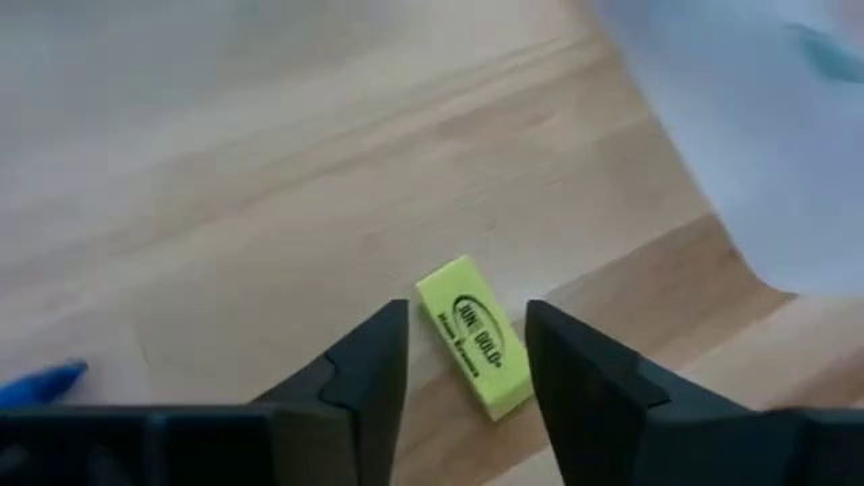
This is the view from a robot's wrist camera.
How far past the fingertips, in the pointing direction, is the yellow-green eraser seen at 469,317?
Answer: 2.7 centimetres
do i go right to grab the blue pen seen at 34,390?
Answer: No
